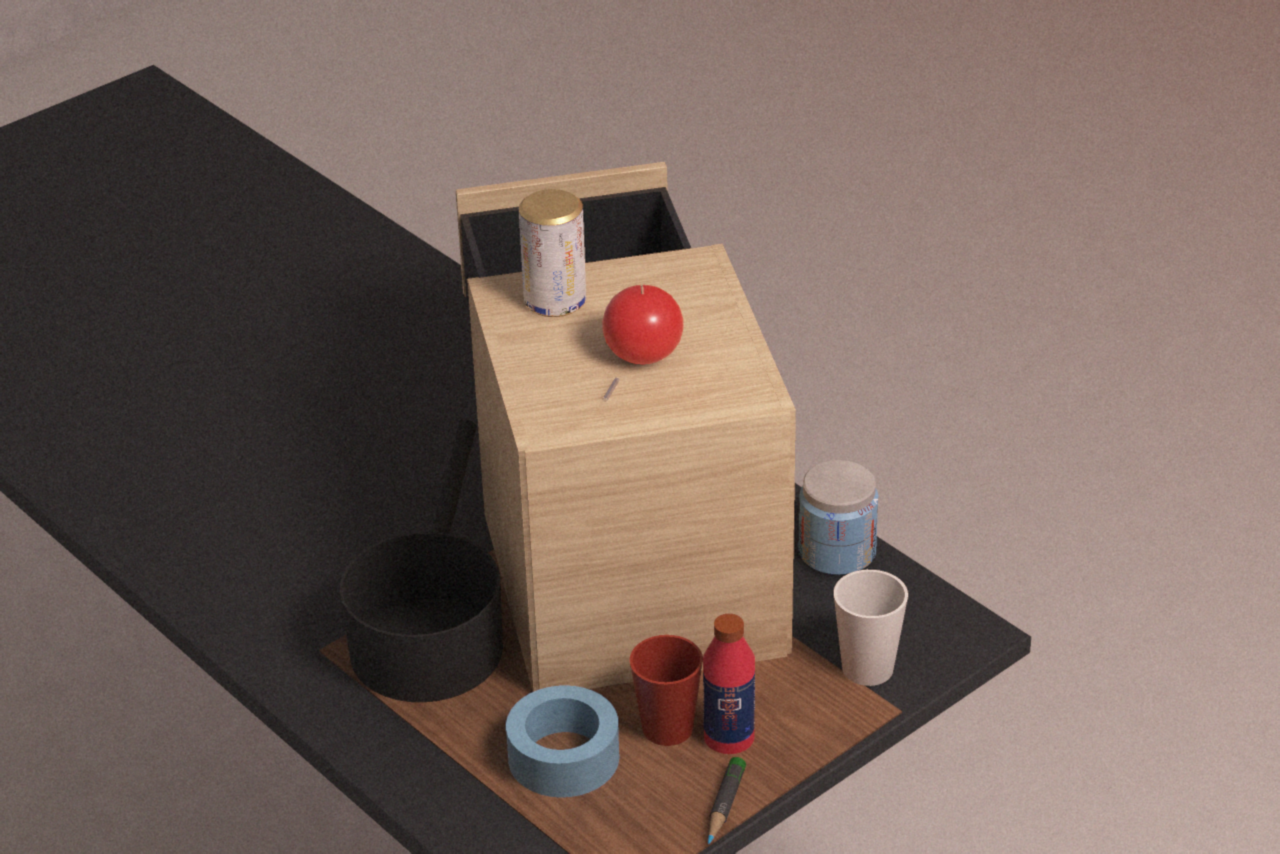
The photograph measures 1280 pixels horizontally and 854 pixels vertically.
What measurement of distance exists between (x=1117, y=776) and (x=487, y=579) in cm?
131.5

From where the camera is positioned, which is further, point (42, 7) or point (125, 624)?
point (42, 7)

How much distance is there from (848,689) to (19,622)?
1778mm

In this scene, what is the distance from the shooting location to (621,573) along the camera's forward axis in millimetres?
2746

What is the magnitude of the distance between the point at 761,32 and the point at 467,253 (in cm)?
266.7

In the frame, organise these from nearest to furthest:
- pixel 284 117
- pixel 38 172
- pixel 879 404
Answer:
1. pixel 38 172
2. pixel 879 404
3. pixel 284 117

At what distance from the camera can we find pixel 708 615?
2806 millimetres

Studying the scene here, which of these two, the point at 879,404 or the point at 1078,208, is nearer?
the point at 879,404

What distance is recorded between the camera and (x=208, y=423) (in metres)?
3.223

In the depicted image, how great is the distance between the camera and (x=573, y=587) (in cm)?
274.3

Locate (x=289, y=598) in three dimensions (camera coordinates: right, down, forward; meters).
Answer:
(-0.388, 0.190, 2.963)

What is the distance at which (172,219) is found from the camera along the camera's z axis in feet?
11.766

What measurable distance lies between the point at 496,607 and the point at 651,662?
0.180m

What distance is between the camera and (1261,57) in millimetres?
5458

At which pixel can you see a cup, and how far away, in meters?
(666, 687), 2.697 meters

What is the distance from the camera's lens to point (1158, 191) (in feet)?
16.614

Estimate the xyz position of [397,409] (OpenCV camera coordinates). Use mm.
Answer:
(-293, -21, 3237)

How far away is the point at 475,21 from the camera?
5.651 m

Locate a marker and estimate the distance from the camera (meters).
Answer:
(726, 795), 2.678 meters
